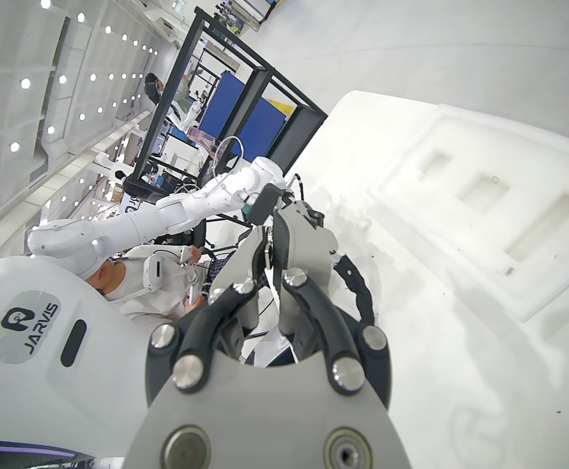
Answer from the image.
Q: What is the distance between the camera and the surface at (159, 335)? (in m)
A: It's 0.070 meters away.
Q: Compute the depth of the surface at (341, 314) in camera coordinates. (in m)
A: Depth: 0.077 meters.
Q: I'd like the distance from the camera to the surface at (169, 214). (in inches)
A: Around 22.3 inches.
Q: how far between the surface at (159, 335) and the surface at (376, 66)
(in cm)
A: Somewhere around 199.8 centimeters.
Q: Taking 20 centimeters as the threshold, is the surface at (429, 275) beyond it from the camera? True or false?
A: true
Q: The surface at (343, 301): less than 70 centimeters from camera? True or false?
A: true
